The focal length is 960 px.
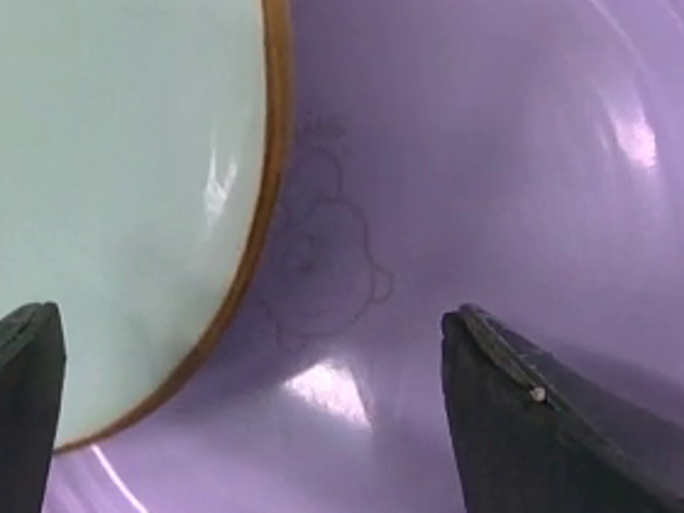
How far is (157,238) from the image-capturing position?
155mm

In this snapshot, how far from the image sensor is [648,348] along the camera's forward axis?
0.169 m

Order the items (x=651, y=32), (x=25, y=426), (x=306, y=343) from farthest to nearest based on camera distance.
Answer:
(x=306, y=343), (x=651, y=32), (x=25, y=426)

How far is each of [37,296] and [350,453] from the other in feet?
0.217

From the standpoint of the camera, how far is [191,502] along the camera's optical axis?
20.0 cm

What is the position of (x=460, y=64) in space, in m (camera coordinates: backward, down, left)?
(-0.181, -0.036, -0.022)

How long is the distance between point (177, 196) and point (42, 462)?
1.77 inches

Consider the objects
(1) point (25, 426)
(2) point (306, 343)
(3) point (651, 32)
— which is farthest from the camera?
(2) point (306, 343)

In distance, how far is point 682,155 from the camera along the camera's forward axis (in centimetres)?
16.5

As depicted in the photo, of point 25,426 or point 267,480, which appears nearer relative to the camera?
point 25,426

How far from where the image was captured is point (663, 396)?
167mm

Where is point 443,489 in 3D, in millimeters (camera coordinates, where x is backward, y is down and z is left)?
(-183, 43, -18)

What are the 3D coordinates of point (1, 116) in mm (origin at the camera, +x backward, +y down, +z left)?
(-157, -24, 58)

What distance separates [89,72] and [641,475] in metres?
0.102

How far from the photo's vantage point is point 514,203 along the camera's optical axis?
0.584 ft

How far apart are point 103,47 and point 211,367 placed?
0.078 metres

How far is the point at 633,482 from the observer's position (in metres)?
0.082

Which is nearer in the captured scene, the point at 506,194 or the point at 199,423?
the point at 506,194

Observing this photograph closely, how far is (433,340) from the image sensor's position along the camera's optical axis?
0.595ft

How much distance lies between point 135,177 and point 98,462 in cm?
8.3

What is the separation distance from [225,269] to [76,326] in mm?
35

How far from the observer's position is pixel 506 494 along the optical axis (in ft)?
0.376
